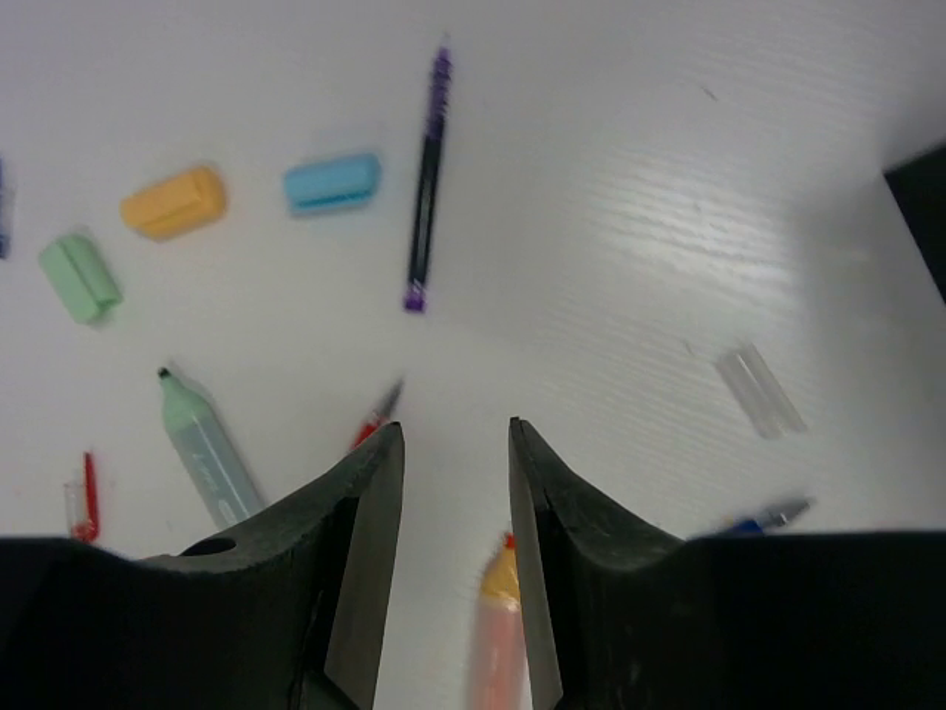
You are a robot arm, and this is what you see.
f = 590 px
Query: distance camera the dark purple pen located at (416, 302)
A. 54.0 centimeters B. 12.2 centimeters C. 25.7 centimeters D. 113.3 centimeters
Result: C
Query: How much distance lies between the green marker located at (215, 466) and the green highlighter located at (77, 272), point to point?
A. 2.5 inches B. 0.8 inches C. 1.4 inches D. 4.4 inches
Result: D
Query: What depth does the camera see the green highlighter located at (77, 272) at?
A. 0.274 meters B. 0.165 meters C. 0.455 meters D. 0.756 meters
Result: A
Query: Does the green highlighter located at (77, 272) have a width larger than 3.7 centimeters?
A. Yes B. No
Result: B
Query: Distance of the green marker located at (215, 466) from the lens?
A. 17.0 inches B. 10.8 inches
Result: B
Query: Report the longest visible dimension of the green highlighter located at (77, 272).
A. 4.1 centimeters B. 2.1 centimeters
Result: A
